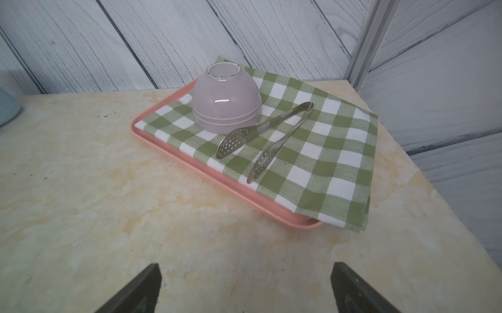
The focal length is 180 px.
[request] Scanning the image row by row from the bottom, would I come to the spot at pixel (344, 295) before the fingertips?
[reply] yes
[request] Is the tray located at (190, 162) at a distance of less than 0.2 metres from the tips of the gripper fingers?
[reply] yes
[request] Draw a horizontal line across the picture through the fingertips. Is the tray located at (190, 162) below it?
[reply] no
